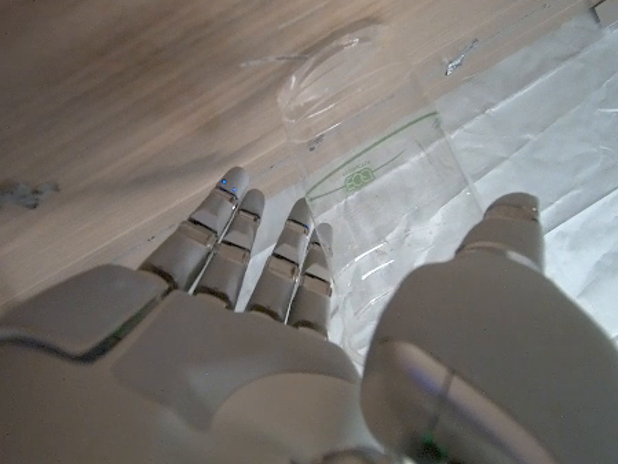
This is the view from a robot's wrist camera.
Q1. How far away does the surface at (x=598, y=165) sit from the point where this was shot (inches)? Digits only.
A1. 26

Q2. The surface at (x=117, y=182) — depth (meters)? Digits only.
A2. 0.13

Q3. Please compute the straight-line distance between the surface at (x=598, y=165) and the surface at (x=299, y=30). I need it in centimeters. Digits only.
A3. 79

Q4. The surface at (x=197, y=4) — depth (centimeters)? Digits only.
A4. 7

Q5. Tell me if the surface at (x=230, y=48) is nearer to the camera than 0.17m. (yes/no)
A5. yes

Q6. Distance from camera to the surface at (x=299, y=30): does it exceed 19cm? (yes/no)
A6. no

